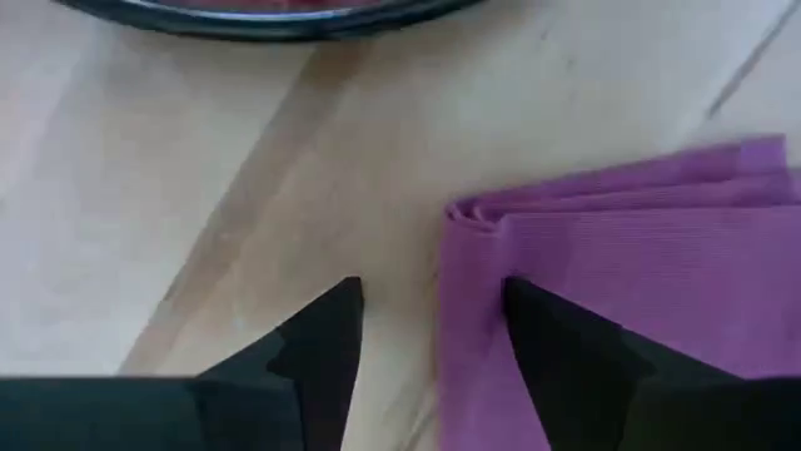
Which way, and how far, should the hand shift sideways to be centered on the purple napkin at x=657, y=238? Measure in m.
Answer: It comes to 0.059 metres right.
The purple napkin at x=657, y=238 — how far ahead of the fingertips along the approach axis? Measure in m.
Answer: It's 0.006 metres.
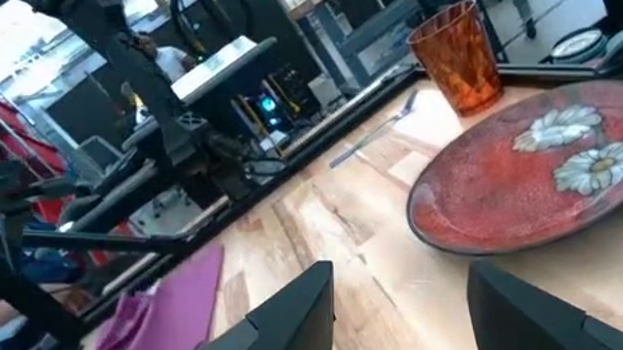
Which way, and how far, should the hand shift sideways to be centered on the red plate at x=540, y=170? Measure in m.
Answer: It comes to 0.137 metres right.
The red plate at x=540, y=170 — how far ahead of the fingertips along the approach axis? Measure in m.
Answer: It's 0.253 metres.
